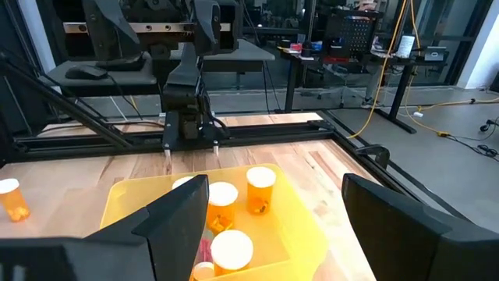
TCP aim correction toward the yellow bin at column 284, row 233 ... Right by 34 mm and down by 201 mm.
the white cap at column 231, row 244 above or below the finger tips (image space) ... Below.
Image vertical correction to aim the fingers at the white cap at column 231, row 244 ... Down.
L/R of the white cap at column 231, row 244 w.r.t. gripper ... Left.
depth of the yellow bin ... 368 mm.
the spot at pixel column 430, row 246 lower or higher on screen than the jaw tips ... Lower.
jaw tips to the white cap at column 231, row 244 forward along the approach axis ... 116 mm.
